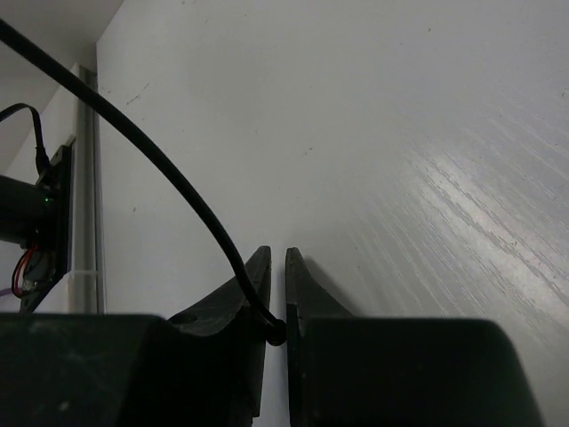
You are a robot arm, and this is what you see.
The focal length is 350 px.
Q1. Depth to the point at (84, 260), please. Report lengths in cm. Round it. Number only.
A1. 31

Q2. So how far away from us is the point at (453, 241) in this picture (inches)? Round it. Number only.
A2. 4

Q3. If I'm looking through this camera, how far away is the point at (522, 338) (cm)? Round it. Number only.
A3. 9

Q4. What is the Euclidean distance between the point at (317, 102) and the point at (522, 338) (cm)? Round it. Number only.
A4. 13

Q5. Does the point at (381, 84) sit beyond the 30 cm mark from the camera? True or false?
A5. False.

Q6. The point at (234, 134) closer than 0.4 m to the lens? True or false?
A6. True.

